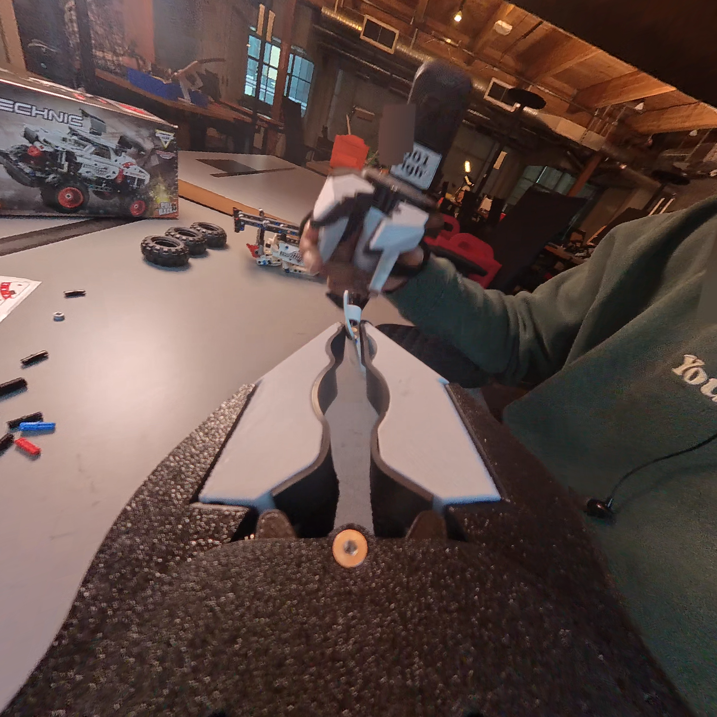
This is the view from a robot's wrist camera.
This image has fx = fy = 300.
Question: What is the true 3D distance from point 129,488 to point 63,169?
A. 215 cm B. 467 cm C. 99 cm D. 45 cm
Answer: D

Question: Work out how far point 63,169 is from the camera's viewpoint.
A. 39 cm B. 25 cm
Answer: A

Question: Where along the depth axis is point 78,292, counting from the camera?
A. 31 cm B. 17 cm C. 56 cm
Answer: A

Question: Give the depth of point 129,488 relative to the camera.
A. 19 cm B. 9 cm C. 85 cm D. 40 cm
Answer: A

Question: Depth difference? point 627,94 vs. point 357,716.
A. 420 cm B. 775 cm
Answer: A

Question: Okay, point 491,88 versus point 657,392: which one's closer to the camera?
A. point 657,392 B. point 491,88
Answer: A

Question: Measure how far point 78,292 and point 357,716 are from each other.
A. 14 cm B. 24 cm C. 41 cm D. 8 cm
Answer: C

